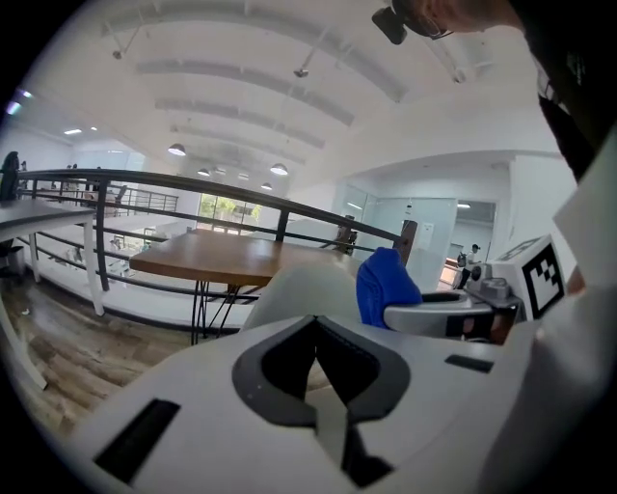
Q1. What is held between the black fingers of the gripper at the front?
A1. Nothing that can be seen

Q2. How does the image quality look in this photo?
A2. The room is brightly lit, but the picture is a bit soft, with fisheye distortion and dark corners.

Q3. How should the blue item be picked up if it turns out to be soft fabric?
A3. Pinch a fold and lift gently

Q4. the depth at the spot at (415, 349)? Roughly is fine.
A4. It's 0.05 meters away.

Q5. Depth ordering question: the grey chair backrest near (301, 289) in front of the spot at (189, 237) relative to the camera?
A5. Yes.

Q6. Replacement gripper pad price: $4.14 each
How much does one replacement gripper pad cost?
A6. $4.14

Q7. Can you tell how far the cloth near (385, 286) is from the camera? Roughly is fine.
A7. 0.13 meters from the camera.

